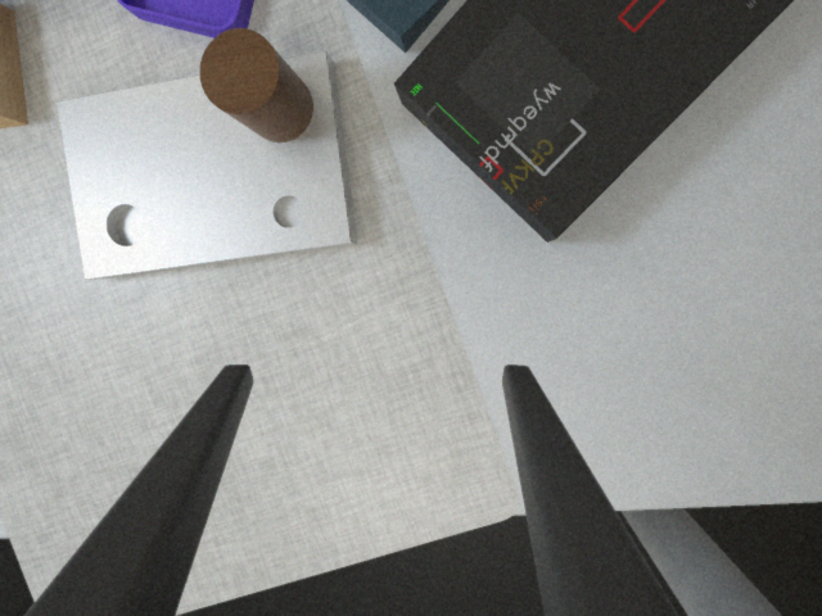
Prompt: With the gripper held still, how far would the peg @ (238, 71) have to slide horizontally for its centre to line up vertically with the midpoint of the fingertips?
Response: Approximately 140 mm

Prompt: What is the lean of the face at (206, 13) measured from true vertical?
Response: Approximately 90°

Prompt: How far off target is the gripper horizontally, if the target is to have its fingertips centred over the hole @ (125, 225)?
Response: Approximately 180 mm

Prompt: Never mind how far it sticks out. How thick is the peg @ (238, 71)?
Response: Approximately 37 mm

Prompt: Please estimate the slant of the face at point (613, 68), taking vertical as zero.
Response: Approximately 90°

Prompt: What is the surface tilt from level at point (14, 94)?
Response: Approximately 90°

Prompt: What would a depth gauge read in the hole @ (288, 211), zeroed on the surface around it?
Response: Approximately 6 mm

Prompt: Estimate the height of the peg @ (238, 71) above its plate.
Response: Approximately 48 mm

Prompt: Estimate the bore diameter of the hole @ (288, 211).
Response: Approximately 18 mm

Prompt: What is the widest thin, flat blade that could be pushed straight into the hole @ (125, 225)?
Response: Approximately 25 mm

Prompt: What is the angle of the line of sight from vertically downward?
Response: Approximately 8°

